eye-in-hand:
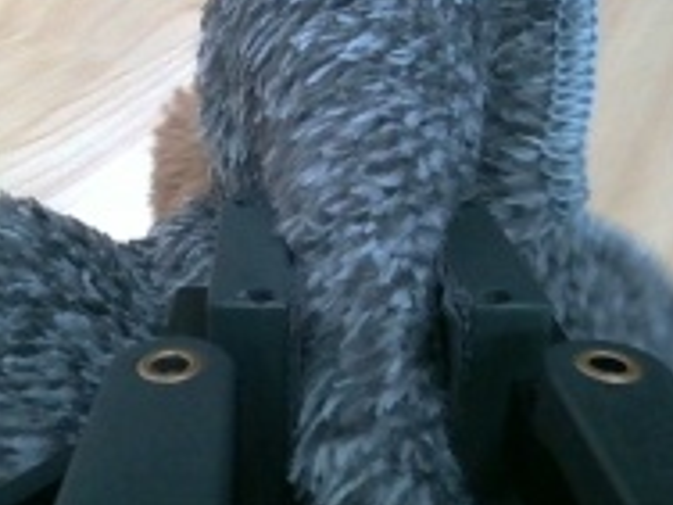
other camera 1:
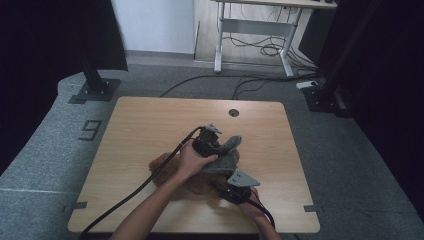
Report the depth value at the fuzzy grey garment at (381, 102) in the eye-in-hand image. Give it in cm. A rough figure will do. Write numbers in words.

Ten centimetres

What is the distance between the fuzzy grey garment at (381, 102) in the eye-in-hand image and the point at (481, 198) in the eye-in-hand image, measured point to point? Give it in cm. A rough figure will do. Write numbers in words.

Three centimetres

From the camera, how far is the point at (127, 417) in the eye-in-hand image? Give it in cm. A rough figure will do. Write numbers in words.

Seven centimetres

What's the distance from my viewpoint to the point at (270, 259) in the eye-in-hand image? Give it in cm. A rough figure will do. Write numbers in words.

Nine centimetres

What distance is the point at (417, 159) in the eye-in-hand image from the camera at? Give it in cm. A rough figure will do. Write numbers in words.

Ten centimetres

